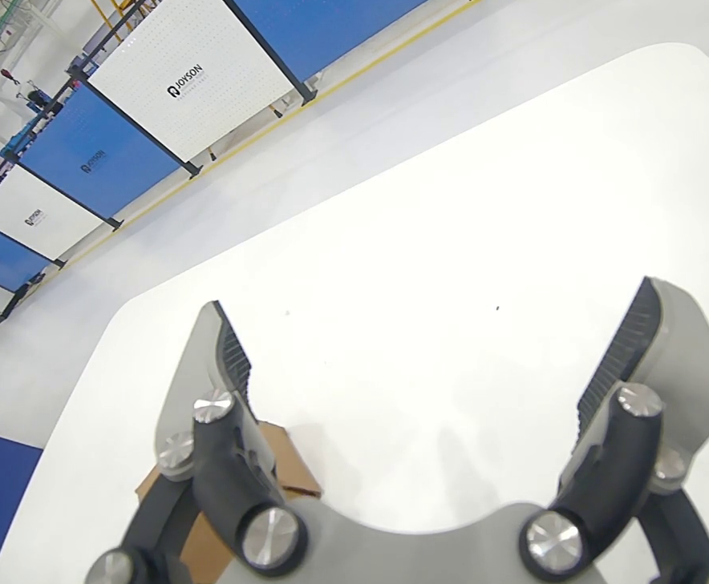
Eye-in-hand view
Measured from the camera, the farther of the point at (78, 345) and the point at (461, 302) is the point at (78, 345).
Measured from the camera, the farther of the point at (344, 151) and the point at (184, 377) is the point at (344, 151).
Measured from the camera, the farther of the point at (569, 449) and the point at (587, 50) is the point at (587, 50).
The camera's distance to the point at (403, 270) comes out to 38.6 centimeters.
